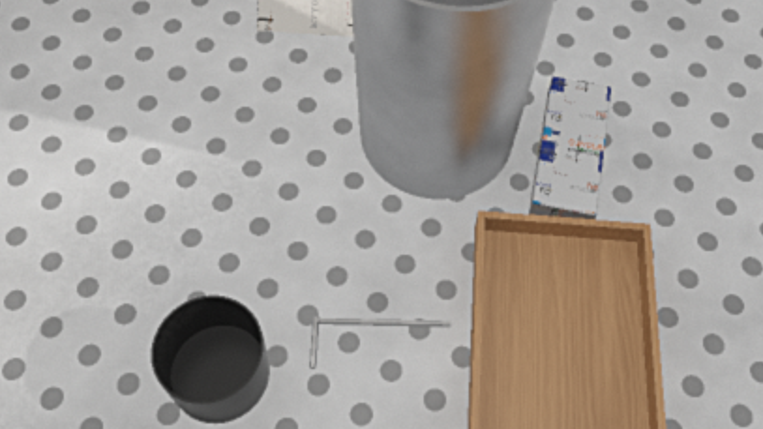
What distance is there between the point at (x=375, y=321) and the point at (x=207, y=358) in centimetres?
9.1
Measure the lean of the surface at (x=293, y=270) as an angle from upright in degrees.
90
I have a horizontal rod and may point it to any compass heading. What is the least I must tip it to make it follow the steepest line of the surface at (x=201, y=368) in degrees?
0
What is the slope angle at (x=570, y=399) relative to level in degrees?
0
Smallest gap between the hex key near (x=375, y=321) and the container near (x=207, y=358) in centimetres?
2.1
